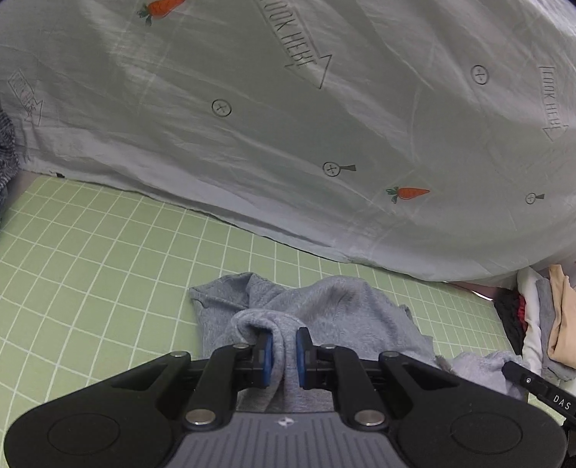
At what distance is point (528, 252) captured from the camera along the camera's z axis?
1.673 feet

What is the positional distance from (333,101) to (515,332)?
28.81 inches

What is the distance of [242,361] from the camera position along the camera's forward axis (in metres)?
0.096

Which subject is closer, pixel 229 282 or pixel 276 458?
pixel 276 458

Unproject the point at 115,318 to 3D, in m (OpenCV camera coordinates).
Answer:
(-0.192, 0.088, 0.264)

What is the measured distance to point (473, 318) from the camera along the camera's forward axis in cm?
55.0

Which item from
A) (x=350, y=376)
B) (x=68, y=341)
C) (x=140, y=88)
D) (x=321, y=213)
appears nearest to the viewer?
(x=350, y=376)

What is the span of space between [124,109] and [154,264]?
10.04 inches

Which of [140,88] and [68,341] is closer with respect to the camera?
[68,341]

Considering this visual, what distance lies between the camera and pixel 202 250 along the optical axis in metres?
0.394

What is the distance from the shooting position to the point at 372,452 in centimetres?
4.4

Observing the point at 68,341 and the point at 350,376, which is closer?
the point at 350,376

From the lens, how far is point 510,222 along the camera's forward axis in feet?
1.502

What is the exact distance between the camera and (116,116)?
1.228 feet

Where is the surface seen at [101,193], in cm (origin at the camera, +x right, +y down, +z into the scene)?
(-30.6, -7.6, 39.6)

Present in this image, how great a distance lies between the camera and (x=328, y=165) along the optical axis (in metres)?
0.439

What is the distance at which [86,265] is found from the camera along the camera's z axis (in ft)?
0.968

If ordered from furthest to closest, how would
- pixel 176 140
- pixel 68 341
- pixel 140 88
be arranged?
pixel 176 140
pixel 140 88
pixel 68 341

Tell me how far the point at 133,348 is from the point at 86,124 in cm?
38.6

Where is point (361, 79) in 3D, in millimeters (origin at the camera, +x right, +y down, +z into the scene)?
(95, -204, 325)

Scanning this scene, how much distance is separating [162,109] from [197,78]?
0.241ft

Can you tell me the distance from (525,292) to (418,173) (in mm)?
523

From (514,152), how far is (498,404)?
484 mm
